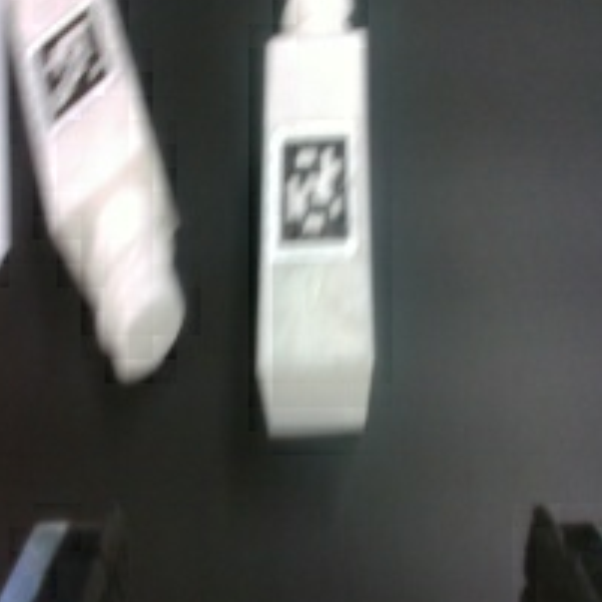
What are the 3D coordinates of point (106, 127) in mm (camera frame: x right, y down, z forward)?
(-59, -30, 145)

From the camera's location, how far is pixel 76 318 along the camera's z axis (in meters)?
0.16

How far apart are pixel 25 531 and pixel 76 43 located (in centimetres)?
8.8

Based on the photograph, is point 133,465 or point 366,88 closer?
point 133,465

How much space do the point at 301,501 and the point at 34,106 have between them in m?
0.11

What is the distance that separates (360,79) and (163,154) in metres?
0.08

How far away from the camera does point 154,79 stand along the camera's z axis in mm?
188

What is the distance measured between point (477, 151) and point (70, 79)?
138mm

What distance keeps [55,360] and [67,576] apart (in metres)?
0.10

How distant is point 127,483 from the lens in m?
0.15

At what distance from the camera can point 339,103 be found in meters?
0.14

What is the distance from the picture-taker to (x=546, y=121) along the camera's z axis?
6.72 inches

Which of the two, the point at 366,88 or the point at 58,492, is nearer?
the point at 58,492

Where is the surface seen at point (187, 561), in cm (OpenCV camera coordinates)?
(-3.4, 4.3, 14.0)

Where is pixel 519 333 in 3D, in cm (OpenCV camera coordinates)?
(7.0, 0.6, 15.1)

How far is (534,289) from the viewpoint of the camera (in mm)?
155

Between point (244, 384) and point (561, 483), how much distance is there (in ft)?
0.32

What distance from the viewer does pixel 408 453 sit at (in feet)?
0.47

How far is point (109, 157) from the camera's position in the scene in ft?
0.46

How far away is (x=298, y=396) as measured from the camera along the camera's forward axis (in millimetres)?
131

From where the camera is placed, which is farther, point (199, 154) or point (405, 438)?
point (199, 154)
